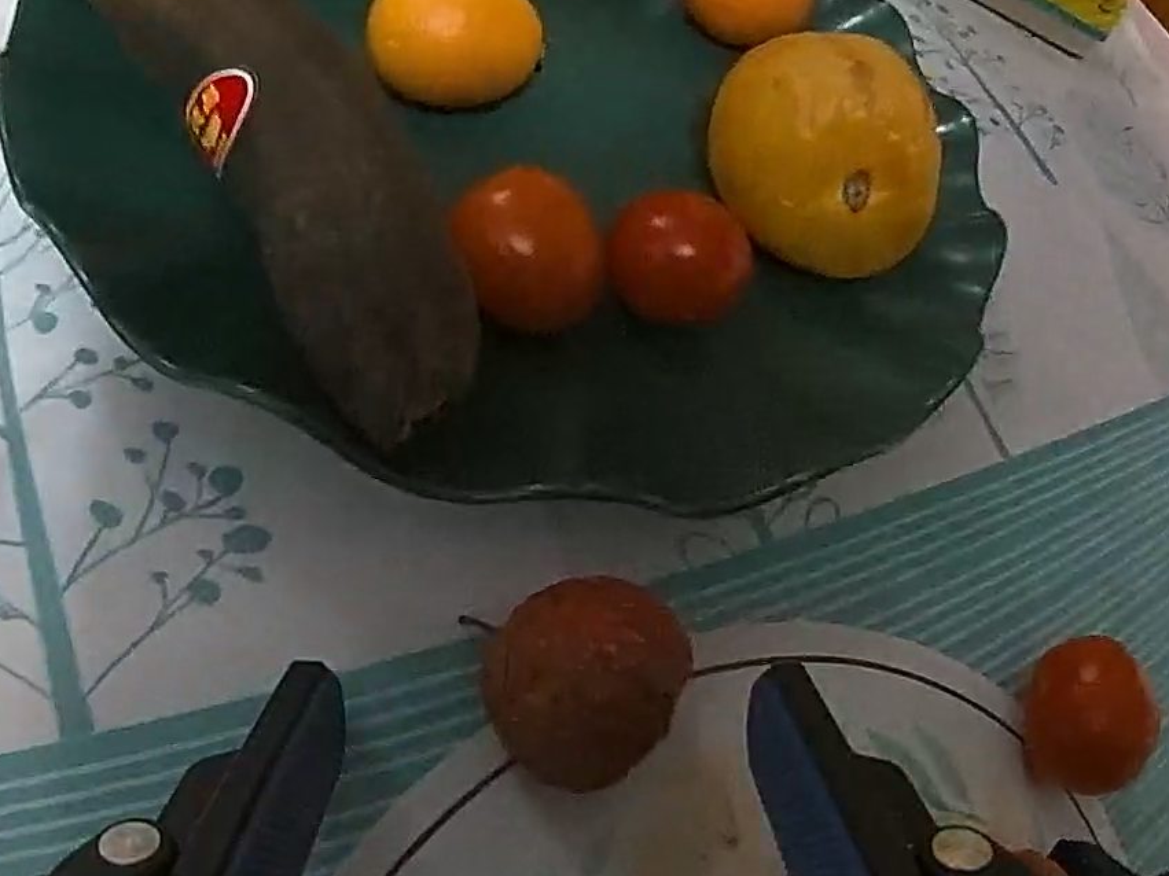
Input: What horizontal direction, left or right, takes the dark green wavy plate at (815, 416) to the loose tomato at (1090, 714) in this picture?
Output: Right
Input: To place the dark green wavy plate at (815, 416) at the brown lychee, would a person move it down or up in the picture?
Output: Down
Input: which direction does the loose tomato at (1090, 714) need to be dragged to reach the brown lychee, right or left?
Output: Left
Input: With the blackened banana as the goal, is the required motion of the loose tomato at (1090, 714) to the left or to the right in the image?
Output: Left
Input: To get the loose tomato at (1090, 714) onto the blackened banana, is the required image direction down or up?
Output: Up
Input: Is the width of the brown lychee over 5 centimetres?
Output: No
